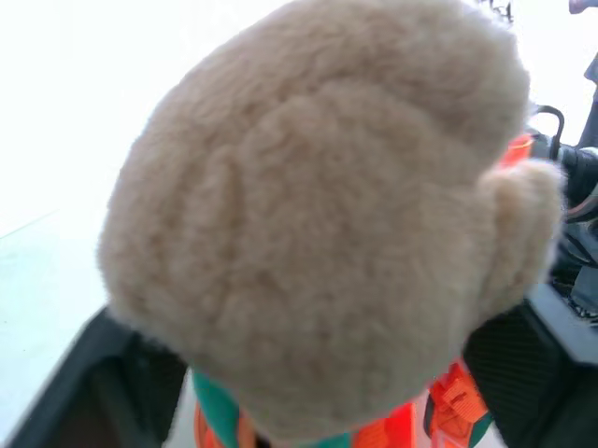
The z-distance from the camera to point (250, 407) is 6.1 centimeters.
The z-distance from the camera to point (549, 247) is 6.1 centimeters.
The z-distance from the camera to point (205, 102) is 5.5 centimeters.
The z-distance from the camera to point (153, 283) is 5.6 centimeters.
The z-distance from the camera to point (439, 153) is 5.4 centimeters.
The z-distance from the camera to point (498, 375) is 7.0 centimeters.
